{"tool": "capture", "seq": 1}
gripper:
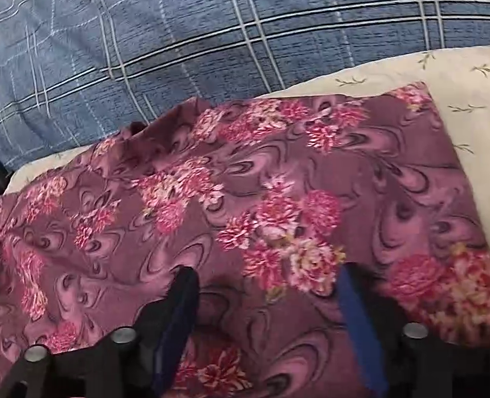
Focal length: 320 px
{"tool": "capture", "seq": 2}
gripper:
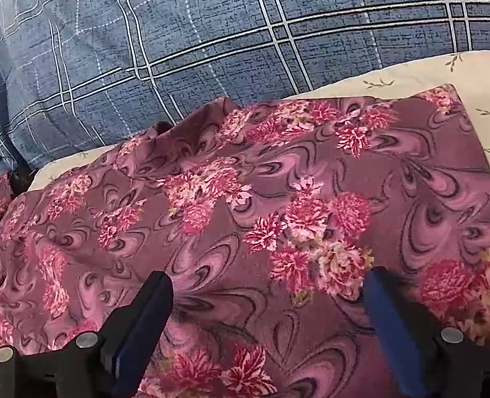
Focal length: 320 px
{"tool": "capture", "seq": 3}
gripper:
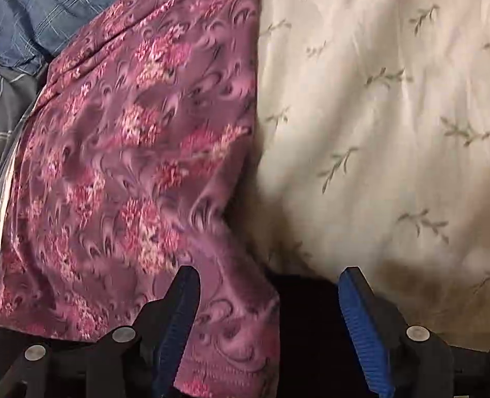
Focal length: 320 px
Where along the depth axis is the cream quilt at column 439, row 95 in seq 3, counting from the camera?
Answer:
133 mm.
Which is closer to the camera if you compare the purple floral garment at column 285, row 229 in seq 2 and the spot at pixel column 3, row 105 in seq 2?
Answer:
The purple floral garment at column 285, row 229 in seq 2.
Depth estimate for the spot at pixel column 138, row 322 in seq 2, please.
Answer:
85 mm.
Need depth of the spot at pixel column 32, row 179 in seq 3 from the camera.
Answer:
346 mm.
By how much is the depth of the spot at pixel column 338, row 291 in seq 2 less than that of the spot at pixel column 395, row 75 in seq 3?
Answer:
37 mm.
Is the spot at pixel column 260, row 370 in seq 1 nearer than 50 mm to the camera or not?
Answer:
No.
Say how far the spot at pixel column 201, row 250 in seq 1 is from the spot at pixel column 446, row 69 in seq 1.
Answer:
218 mm.
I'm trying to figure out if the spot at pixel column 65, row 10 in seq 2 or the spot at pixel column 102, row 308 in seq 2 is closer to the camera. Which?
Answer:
The spot at pixel column 102, row 308 in seq 2.
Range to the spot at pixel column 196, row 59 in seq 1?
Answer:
278 mm.
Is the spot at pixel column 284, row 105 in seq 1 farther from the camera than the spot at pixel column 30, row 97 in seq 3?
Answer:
No.
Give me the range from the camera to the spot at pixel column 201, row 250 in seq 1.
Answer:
150 mm.
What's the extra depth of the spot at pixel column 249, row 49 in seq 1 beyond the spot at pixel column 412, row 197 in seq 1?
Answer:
139 mm.
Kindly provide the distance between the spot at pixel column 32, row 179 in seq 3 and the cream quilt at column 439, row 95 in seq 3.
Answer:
434 mm.
